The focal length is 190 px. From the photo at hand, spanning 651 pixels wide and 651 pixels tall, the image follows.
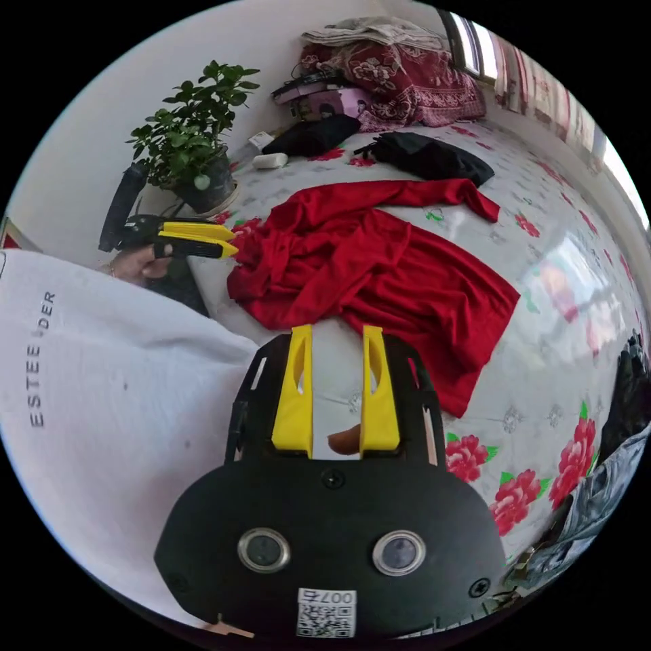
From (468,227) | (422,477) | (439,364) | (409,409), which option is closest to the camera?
(422,477)

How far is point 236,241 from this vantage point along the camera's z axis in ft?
1.308

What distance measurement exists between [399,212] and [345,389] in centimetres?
35.6

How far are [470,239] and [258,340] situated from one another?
440 millimetres

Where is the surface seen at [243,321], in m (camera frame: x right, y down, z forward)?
(-0.146, -0.019, 0.319)

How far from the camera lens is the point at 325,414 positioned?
9.42 inches

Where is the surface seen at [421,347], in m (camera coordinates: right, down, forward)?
(0.131, 0.022, 0.241)

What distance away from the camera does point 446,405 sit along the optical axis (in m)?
0.207

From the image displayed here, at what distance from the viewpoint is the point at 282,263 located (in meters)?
0.305

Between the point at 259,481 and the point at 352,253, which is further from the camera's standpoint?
the point at 352,253

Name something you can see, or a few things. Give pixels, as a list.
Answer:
- potted plant [193,152]

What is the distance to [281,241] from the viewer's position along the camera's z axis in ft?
1.023

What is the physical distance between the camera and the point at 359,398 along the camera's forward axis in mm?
238

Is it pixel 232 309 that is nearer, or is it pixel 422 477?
pixel 422 477

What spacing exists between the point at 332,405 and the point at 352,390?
0.111ft

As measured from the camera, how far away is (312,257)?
1.056 ft

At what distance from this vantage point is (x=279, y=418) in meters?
0.067

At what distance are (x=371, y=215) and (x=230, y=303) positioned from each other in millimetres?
320
